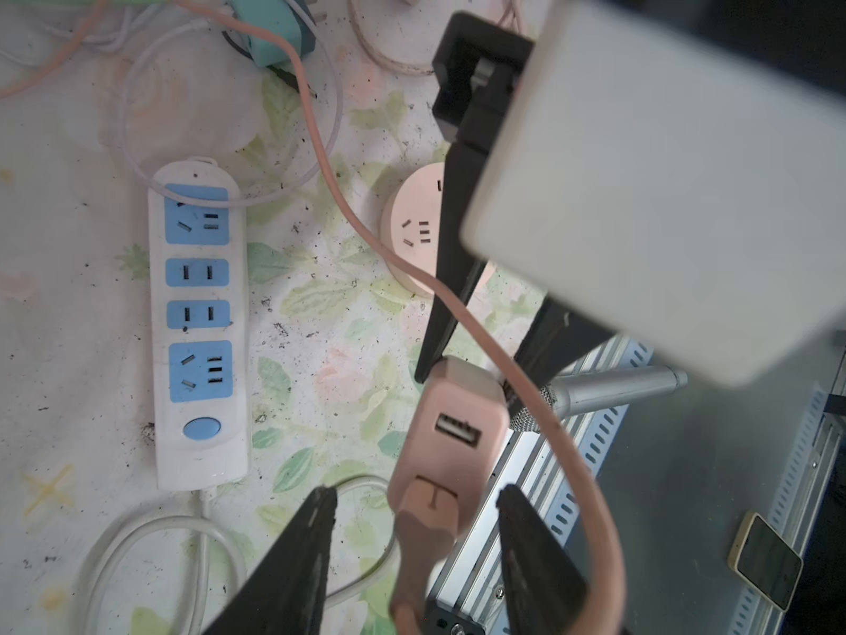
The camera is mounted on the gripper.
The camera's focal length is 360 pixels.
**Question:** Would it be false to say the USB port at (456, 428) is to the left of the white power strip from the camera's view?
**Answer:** yes

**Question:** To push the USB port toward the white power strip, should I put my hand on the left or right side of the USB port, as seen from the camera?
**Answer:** right

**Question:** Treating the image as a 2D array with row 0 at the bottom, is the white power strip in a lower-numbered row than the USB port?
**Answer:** no

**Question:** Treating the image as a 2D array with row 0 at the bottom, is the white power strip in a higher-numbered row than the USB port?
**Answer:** yes

